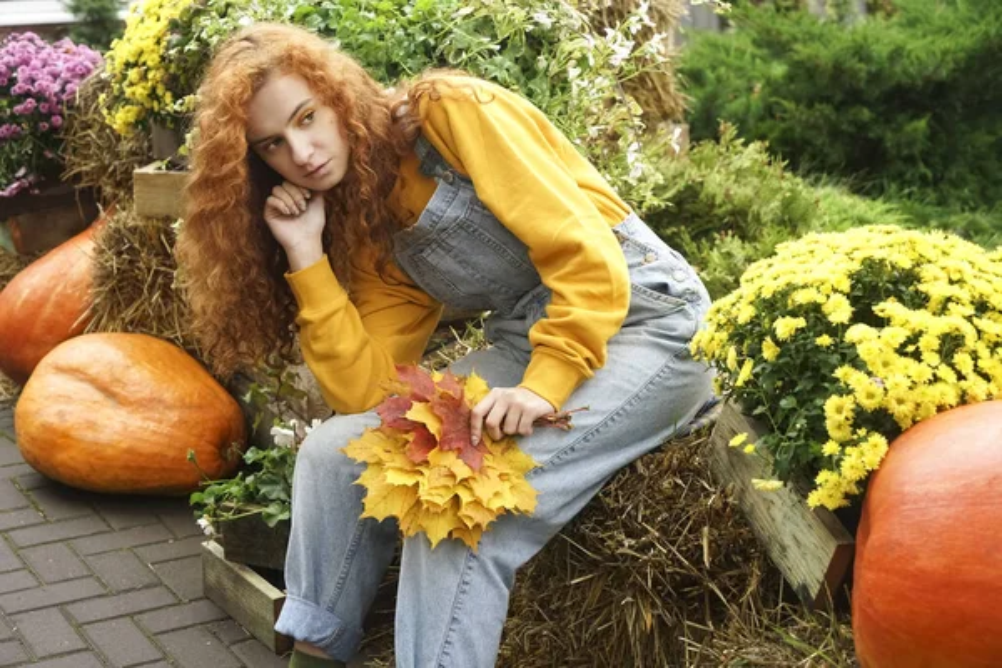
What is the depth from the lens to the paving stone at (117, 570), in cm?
378.1
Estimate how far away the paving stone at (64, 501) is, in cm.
418.4
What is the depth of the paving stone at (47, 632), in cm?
344.0
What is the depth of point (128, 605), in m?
3.600
